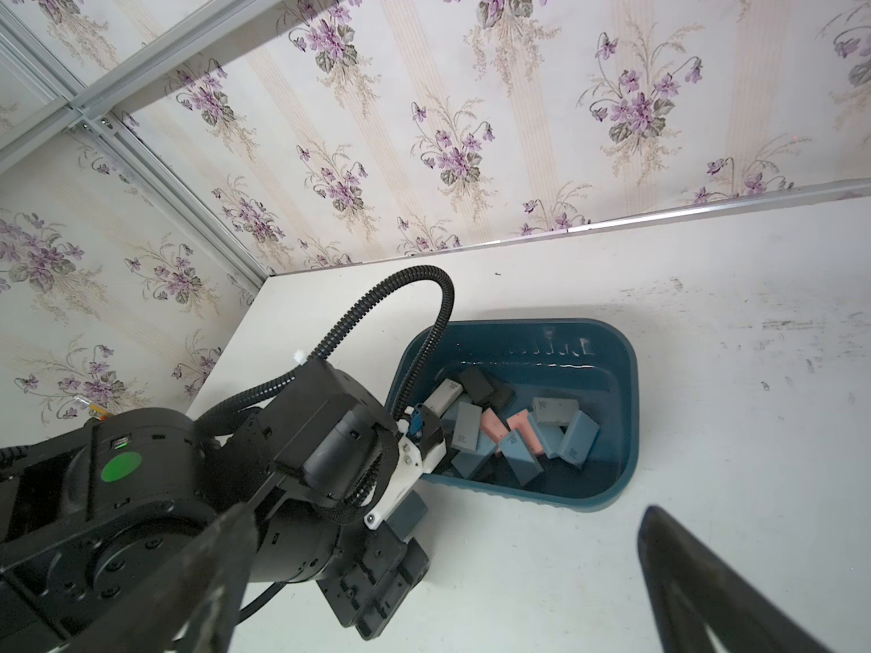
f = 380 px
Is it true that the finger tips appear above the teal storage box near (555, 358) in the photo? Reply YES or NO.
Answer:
NO
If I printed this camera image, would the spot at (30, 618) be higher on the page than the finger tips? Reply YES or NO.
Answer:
NO
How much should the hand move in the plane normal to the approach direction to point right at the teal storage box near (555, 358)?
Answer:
right: 124 millimeters / down: 144 millimeters
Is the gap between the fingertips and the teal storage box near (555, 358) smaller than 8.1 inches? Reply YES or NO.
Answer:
NO
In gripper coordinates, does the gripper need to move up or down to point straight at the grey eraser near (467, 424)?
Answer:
down
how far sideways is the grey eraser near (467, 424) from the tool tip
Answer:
right: 27 millimeters
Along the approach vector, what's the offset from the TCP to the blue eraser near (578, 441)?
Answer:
about 207 millimeters
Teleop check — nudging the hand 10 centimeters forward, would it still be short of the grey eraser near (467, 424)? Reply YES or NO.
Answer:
YES
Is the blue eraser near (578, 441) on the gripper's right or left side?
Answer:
right
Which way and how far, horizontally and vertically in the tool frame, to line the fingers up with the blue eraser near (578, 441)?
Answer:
right: 127 millimeters / down: 174 millimeters
